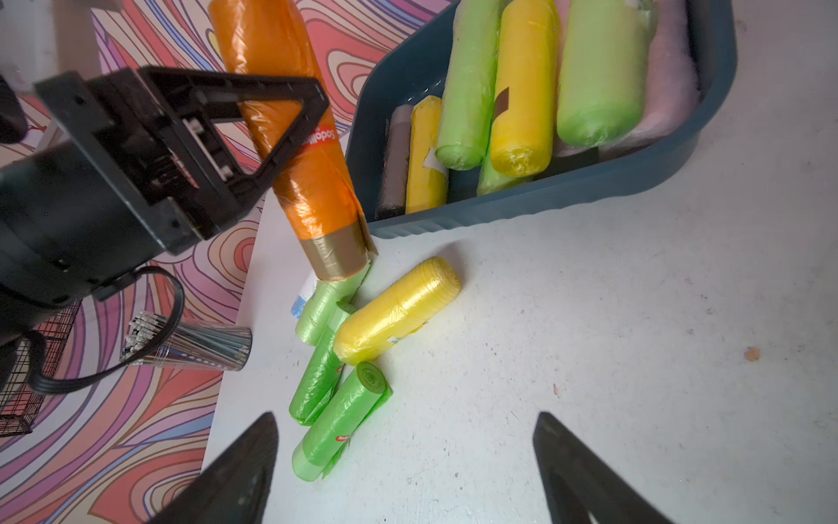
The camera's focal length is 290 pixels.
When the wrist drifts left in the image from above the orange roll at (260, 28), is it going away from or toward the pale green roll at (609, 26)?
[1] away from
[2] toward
[1]
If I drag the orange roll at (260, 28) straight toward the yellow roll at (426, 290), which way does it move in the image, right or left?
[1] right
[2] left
[1]
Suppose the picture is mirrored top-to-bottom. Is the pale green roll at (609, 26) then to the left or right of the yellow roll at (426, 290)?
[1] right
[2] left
[1]
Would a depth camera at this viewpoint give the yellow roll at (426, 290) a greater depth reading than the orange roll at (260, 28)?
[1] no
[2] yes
[2]
